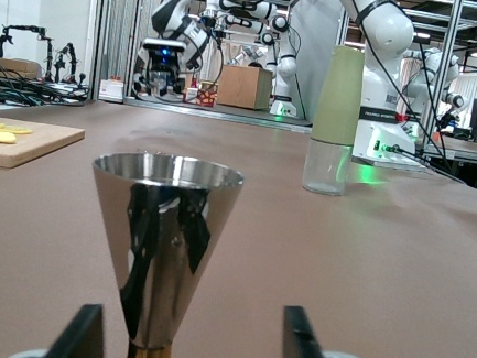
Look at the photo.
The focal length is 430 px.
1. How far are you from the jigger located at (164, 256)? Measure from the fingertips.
About 6 centimetres
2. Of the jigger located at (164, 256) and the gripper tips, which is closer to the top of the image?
The jigger located at (164, 256)
